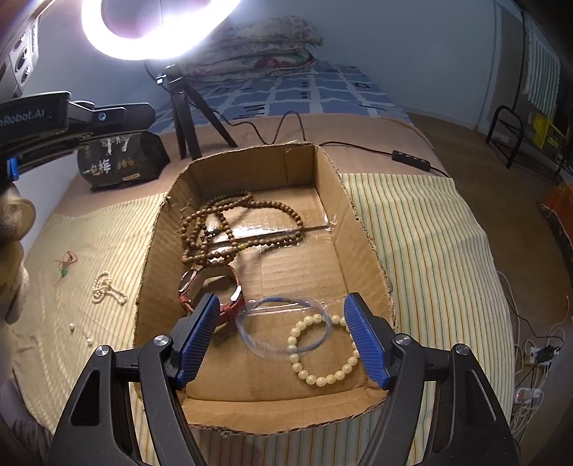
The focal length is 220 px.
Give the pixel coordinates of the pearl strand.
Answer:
[105, 288]

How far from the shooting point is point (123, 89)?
1.883ft

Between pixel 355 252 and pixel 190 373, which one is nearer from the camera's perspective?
pixel 190 373

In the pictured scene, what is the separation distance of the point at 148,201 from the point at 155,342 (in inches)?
12.27

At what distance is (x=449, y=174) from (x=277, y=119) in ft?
2.993

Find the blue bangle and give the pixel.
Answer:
(283, 328)

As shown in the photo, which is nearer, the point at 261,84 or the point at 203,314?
the point at 203,314

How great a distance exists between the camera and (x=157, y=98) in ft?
2.610

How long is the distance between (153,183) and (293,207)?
0.281 meters

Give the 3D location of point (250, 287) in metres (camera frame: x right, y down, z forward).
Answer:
(-0.029, 0.046, 0.204)

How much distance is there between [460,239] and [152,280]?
0.333 meters

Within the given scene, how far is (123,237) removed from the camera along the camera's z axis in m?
0.271

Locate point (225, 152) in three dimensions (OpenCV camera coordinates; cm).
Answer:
(-6.7, -10.2, 24.3)

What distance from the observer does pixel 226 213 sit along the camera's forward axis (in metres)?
0.261

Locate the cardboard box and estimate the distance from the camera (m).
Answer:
[362, 233], 0.162 m

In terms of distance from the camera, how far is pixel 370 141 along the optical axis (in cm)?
35.9

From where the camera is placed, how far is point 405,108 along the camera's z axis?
1.251 meters

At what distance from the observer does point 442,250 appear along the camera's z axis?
20.1 centimetres

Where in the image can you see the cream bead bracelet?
[324, 353]

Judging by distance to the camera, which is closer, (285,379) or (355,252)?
(285,379)

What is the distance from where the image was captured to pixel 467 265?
0.187 metres
